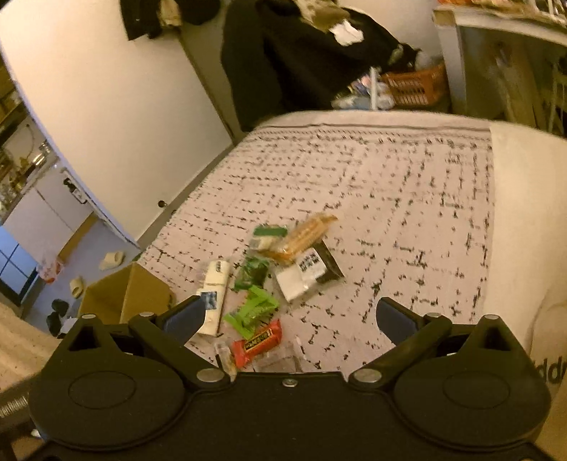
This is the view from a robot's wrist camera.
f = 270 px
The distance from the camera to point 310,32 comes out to 534 mm.
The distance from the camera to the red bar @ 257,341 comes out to 275 mm.
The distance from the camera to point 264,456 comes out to 33 mm.
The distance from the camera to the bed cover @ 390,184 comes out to 379 mm.
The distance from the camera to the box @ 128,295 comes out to 301 mm.
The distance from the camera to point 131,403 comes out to 40 mm.
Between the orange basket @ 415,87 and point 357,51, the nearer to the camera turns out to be the orange basket @ 415,87.
